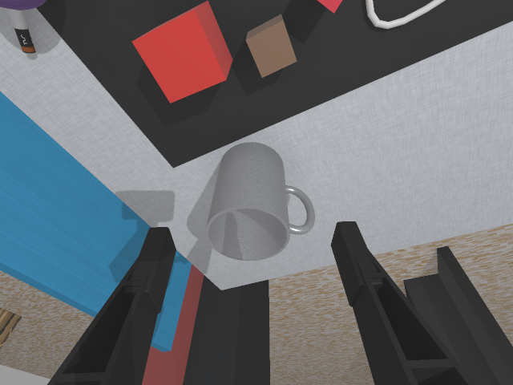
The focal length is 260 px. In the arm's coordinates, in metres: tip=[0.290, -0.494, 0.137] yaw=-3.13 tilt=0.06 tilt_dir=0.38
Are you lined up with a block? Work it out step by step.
Block: at (186, 53)
Where the gripper would land: (259, 87)
Gap right in the image ≈ -0.056 m
Gap up in the image ≈ 0.049 m
Image right, in the arm's axes = (cos(yaw), sin(yaw)) = (cos(-3.13), sin(-3.13)) = (-1.000, -0.012)
Image up, in the arm's axes = (-sin(yaw), cos(yaw)) = (0.012, -1.000)
Move = gap right × image right + gap up × image up = -0.056 × (-1.000, -0.012) + 0.049 × (0.012, -1.000) = (0.057, -0.048) m
Target = tip + move = (0.290, -0.494) + (0.057, -0.048) = (0.347, -0.542) m
Length of the move = √(0.057² + (-0.048)²) = 0.075 m
Lined up (within 0.02 m)? 0.075 ≥ 0.02, so no
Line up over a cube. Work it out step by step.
Cube: at (271, 46)
Where the gripper would land: (259, 87)
Gap right in the image ≈ 0.011 m
Gap up in the image ≈ 0.047 m
Image right, in the arm's axes = (cos(yaw), sin(yaw)) = (cos(-3.13), sin(-3.13)) = (-1.000, -0.012)
Image up, in the arm's axes = (-sin(yaw), cos(yaw)) = (0.012, -1.000)
Move = gap right × image right + gap up × image up = 0.011 × (-1.000, -0.012) + 0.047 × (0.012, -1.000) = (-0.010, -0.047) m
Target = tip + move = (0.290, -0.494) + (-0.010, -0.047) = (0.280, -0.541) m
Length of the move = √((-0.010)² + (-0.047)²) = 0.048 m
Lined up to begin with (within 0.02 m)? 0.048 ≥ 0.02, so no
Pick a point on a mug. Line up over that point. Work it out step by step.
Mug: at (252, 188)
Where the gripper would land: (259, 87)
Gap right in the image ≈ -0.006 m
Gap up in the image ≈ -0.067 m
Image right, in the arm's axes = (cos(yaw), sin(yaw)) = (cos(-3.13), sin(-3.13)) = (-1.000, -0.012)
Image up, in the arm's axes = (-sin(yaw), cos(yaw)) = (0.012, -1.000)
Move = gap right × image right + gap up × image up = -0.006 × (-1.000, -0.012) + (-0.067) × (0.012, -1.000) = (0.005, 0.067) m
Target = tip + move = (0.290, -0.494) + (0.005, 0.067) = (0.295, -0.427) m
Length of the move = √(0.005² + 0.067²) = 0.067 m
Lined up to begin with (within 0.02 m)? 0.067 ≥ 0.02, so no
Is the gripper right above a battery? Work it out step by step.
Battery: at (22, 30)
Where the gripper would land: (259, 87)
Gap right in the image ≈ -0.221 m
Gap up in the image ≈ 0.057 m
Image right, in the arm's axes = (cos(yaw), sin(yaw)) = (cos(-3.13), sin(-3.13)) = (-1.000, -0.012)
Image up, in the arm's axes = (-sin(yaw), cos(yaw)) = (0.012, -1.000)
Move = gap right × image right + gap up × image up = -0.221 × (-1.000, -0.012) + 0.057 × (0.012, -1.000) = (0.222, -0.054) m
Target = tip + move = (0.290, -0.494) + (0.222, -0.054) = (0.512, -0.548) m
Length of the move = √(0.222² + (-0.054)²) = 0.228 m
Lined up (within 0.02 m)? 0.228 ≥ 0.02, so no
